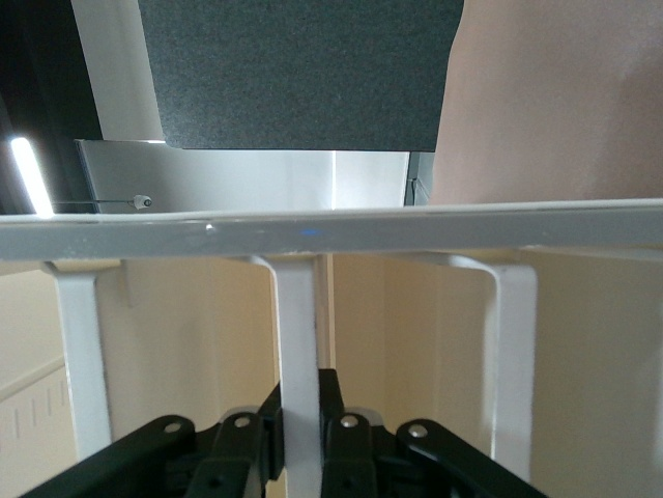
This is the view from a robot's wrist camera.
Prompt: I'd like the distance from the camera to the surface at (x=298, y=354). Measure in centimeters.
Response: It's roughly 12.0 centimeters from the lens.

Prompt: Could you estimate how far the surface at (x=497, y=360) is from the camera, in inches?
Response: Close to 4.8 inches.

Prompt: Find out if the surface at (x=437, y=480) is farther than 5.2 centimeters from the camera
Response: Yes.

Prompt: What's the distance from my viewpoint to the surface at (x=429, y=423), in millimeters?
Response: About 116 millimeters from the camera.

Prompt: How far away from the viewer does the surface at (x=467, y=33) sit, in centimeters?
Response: 43.3 centimeters.

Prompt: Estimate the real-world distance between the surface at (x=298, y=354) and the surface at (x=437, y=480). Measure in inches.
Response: Estimated: 1.9 inches.

